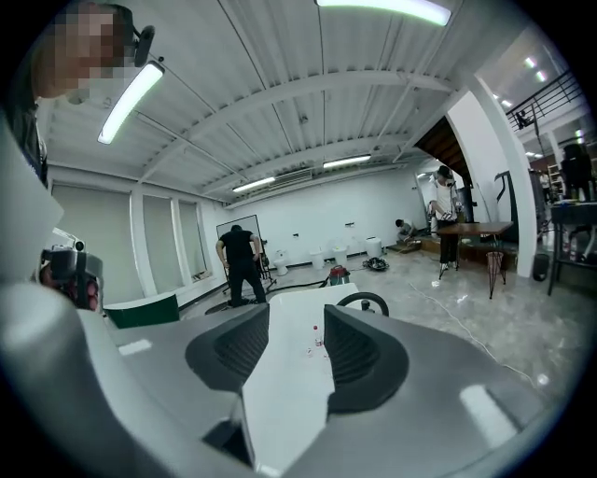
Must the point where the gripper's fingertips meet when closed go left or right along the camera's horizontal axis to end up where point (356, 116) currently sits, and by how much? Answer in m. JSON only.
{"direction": "right", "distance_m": 1.131}

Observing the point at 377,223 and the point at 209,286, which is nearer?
the point at 209,286

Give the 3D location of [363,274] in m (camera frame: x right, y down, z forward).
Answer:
(1.447, 0.848, 2.772)

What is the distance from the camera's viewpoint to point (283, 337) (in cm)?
101.4

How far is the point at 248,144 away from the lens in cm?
238.6

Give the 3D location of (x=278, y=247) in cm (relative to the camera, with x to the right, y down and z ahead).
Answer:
(-59.7, 45.2, 494.8)

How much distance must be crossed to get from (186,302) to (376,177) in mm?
6565

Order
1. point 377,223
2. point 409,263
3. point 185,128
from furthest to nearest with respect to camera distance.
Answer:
point 377,223
point 409,263
point 185,128

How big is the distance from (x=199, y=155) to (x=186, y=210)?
1883 mm

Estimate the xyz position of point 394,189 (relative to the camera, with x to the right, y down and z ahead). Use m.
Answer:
(3.370, -1.571, 4.114)

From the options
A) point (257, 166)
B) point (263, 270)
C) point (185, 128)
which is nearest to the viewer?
point (185, 128)

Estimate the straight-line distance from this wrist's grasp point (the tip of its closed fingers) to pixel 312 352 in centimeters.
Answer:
122.4

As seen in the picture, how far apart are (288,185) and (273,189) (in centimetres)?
49.2

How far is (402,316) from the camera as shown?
4.015 feet

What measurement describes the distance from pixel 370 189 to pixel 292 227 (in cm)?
295.6

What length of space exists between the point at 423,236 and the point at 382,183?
7.086ft

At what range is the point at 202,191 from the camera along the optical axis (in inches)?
138.38

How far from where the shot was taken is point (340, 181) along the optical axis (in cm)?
444.0

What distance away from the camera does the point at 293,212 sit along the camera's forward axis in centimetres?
478.0

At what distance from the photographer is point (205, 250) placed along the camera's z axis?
12.285 feet

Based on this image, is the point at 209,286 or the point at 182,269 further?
the point at 209,286

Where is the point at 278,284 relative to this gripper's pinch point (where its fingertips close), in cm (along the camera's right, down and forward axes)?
(-43.4, 123.5, 345.5)

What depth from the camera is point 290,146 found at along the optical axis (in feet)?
9.04

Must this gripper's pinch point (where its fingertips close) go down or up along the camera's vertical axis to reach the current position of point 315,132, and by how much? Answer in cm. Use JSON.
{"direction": "up", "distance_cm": 207.7}

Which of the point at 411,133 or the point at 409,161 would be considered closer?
the point at 411,133

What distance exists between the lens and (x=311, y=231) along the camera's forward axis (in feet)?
15.50

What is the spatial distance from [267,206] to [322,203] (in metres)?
1.93
